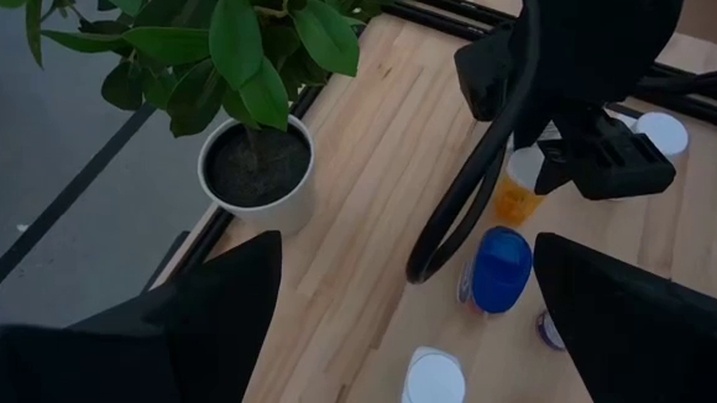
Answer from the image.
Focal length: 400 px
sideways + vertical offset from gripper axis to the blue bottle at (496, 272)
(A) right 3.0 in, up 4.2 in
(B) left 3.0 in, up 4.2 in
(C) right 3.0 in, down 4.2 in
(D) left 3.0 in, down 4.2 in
(C) right 3.0 in, down 4.2 in
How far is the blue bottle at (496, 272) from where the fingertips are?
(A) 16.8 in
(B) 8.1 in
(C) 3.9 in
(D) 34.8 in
(B) 8.1 in
